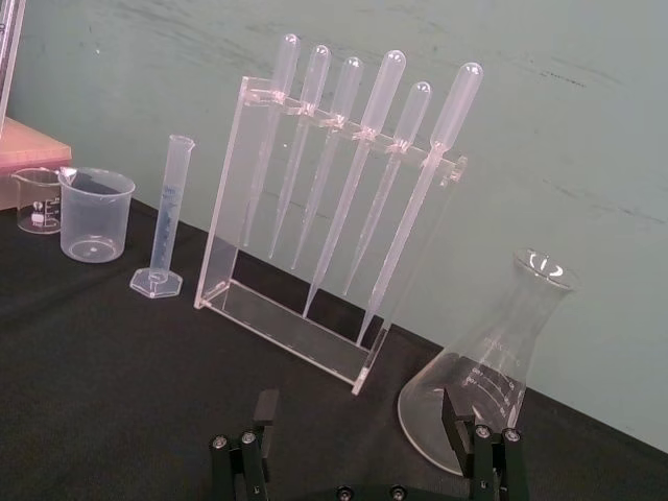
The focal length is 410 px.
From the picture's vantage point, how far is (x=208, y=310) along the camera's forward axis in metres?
0.346

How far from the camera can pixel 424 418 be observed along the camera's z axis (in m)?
0.281

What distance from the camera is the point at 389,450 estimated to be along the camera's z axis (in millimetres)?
281

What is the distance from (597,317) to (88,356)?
2.052 ft

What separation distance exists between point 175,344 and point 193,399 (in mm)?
52

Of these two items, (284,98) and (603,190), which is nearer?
(284,98)

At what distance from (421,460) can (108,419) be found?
0.201 meters

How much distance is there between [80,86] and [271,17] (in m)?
0.427

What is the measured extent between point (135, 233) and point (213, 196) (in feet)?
1.176

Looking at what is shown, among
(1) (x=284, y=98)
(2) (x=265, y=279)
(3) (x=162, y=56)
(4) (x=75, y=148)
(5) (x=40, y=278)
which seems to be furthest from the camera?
(4) (x=75, y=148)

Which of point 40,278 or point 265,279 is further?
point 265,279

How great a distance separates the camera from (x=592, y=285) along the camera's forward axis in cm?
57.7

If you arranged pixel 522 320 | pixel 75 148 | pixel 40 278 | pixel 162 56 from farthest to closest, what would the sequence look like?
pixel 75 148, pixel 162 56, pixel 40 278, pixel 522 320

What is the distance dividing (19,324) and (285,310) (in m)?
0.193

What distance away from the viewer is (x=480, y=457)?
0.460 ft

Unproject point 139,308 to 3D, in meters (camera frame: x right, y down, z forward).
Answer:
(-0.157, 0.041, 0.323)

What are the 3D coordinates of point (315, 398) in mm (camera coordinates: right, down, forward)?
(-16, 103, 300)

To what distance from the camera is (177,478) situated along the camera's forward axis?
22.0cm

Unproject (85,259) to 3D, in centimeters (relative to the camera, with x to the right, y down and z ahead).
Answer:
(-21.6, 0.2, 34.8)

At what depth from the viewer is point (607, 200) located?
538mm

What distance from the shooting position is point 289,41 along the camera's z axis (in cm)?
26.3

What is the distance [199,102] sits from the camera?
70.5 cm

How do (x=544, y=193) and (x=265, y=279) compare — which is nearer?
(x=265, y=279)
